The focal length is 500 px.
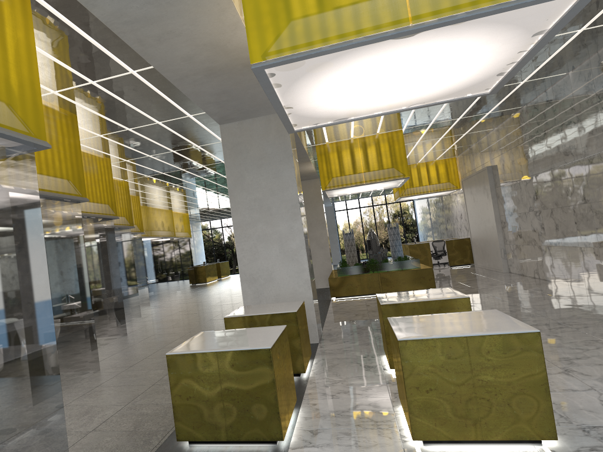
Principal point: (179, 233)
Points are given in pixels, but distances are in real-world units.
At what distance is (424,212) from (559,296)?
29.4 metres

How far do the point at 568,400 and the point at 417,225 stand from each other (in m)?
44.0

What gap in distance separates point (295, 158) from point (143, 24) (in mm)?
6761

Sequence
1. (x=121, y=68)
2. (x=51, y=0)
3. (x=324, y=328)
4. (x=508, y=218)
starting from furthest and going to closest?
(x=508, y=218), (x=324, y=328), (x=121, y=68), (x=51, y=0)

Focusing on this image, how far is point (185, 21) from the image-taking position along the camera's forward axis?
6.62m

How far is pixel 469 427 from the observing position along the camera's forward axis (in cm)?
506

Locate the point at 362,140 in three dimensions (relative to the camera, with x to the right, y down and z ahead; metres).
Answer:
(6.76, -3.42, 18.53)

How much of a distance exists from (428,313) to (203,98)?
5.59 metres

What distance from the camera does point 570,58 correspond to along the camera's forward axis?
39.8 ft

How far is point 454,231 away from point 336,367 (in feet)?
84.9

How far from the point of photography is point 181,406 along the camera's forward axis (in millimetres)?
6036

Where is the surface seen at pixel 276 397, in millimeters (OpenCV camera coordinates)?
(1089, 1851, 5673)

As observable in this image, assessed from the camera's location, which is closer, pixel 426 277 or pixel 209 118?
pixel 209 118

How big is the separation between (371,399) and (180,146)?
10946 millimetres

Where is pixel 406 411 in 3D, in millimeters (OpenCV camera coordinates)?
(2486, 1948, 5515)

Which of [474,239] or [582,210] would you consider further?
[474,239]

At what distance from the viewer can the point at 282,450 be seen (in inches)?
222

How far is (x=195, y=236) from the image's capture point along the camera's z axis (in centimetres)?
5060

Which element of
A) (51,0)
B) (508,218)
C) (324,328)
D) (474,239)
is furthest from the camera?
(474,239)

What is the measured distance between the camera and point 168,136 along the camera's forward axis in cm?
1479

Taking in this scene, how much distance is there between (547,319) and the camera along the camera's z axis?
10838 mm

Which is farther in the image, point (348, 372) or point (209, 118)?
point (209, 118)

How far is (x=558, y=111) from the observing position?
1436 cm
